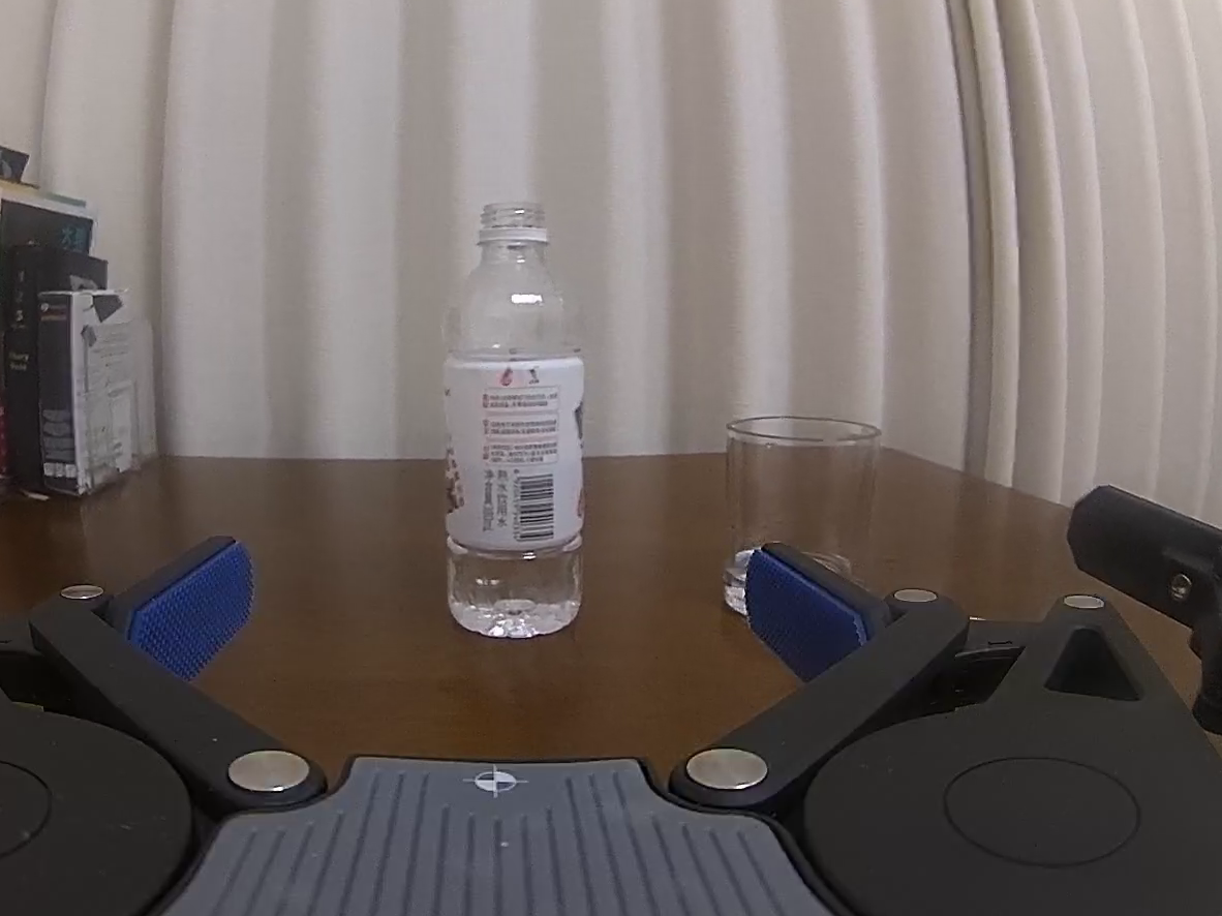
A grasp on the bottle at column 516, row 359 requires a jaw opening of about 5.5 cm.
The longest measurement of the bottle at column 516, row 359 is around 17.9 cm.
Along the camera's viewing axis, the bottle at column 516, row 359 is 30.1 cm out.
